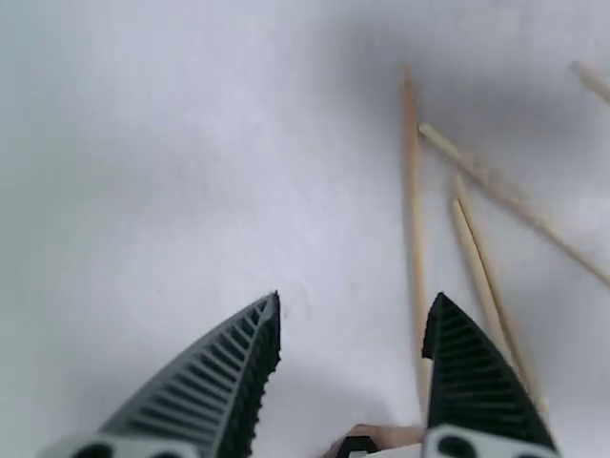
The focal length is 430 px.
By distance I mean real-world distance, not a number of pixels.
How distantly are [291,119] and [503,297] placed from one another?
0.148 m

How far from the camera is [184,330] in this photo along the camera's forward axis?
0.822ft

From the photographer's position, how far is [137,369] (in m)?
0.256

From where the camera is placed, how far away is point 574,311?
0.749 feet

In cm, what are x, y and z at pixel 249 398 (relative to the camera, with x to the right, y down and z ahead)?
(-1.3, 3.9, 9.9)

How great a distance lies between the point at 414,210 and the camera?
0.231 meters

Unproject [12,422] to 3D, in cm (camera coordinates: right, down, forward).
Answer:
(-18.4, 12.1, 26.9)

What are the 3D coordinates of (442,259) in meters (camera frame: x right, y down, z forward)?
(0.073, 0.016, 0.232)

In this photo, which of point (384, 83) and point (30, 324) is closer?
point (384, 83)

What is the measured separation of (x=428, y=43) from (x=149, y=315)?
21.4cm

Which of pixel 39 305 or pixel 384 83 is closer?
pixel 384 83

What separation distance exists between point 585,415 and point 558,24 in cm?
20.6

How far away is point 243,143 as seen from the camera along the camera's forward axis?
23.5cm

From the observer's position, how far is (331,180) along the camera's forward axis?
23.3cm

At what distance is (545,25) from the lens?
21.6 cm

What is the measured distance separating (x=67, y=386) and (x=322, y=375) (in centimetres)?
15.6

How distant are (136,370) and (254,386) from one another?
182 millimetres

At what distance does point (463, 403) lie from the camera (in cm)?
8.5

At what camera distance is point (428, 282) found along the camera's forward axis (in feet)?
0.769

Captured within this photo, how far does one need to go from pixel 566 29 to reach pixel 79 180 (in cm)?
27.1
